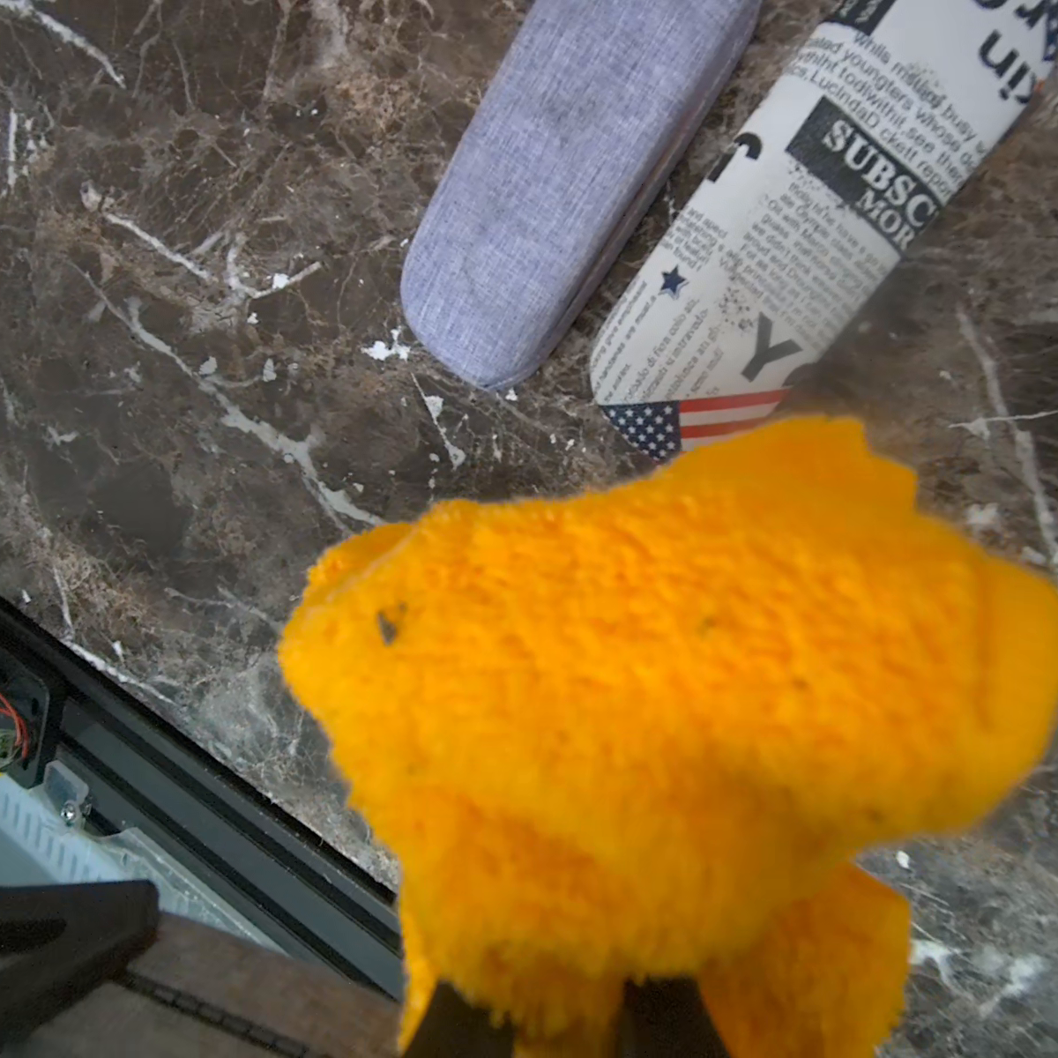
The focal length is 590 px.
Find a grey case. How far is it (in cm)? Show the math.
Location: (610, 78)
Opposite edges: (478, 108), (645, 209)
Span in pixels = √((645 − 478)² + (209 − 108)²) = 195 px
Actual span ≈ 6.4 cm
Distance from the camera = focal length × actual span / span in pixels = 590 × 6.4 / 195 = 19.4 cm
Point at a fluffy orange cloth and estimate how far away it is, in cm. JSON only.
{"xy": [675, 685], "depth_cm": 6.3}
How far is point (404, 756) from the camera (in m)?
0.07
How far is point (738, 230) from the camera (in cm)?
17.4
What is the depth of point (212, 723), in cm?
31.5
